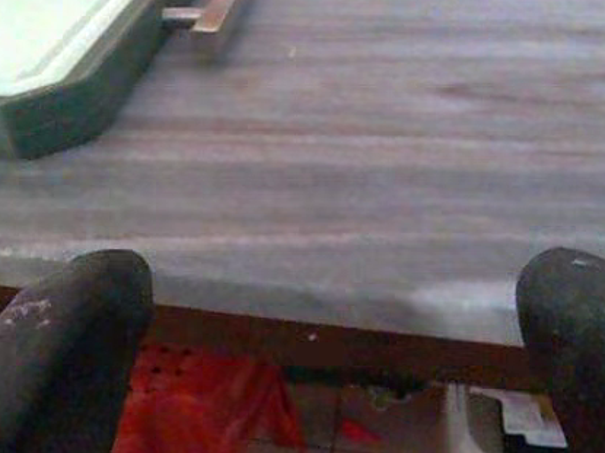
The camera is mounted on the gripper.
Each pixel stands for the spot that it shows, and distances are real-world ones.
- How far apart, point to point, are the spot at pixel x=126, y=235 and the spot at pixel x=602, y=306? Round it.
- I'd say 13 centimeters.
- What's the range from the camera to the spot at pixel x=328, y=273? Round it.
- Roughly 16 centimeters.
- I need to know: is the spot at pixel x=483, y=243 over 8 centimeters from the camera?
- Yes.
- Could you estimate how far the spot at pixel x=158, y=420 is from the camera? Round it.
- Close to 41 centimeters.
